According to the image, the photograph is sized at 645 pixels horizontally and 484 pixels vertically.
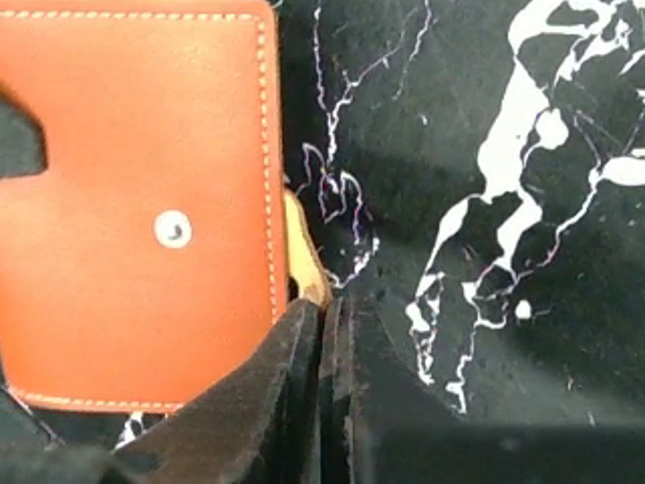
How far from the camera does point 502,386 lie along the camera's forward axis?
19.4 cm

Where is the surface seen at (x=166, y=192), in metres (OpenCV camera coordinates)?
(-0.035, -0.011, 0.182)

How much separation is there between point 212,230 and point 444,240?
0.183ft

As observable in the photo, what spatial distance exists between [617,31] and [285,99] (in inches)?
3.37

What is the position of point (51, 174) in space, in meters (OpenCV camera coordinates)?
(-0.062, -0.016, 0.185)

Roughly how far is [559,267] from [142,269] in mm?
98

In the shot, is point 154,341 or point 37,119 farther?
point 154,341

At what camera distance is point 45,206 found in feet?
0.620

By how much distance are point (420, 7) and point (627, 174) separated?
6.1cm

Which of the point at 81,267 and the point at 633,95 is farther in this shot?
the point at 81,267

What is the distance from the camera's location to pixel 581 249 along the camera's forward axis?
0.176 metres

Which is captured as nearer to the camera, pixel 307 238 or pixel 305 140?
pixel 307 238

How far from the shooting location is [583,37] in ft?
0.543

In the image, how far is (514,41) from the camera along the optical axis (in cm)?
17.4

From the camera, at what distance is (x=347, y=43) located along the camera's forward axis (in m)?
0.195

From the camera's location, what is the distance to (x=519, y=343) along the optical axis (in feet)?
0.622

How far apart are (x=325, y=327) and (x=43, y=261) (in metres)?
0.088

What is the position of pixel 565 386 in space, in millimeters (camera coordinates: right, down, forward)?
(58, 34, 186)

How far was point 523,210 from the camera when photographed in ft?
0.595

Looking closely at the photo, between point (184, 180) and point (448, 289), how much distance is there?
6.9 cm

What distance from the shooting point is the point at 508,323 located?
7.47 inches
